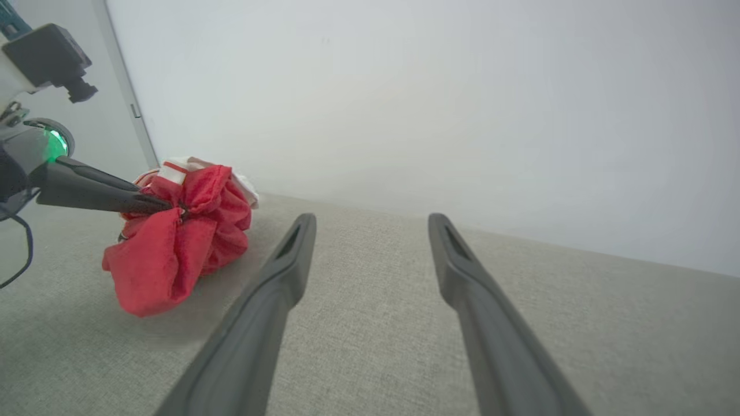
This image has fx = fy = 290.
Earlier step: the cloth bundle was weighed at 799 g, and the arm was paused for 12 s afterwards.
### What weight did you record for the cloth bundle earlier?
The cloth bundle was recorded at 799 g.

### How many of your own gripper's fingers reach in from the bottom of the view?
Two fingers

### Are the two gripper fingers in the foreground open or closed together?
They are open, with a gap between them.

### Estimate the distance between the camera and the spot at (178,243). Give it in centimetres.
I'd say 23.1 cm.

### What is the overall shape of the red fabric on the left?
A crumpled, bunched-up bundle

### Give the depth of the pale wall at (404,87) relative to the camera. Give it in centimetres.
Depth: 52.4 cm.

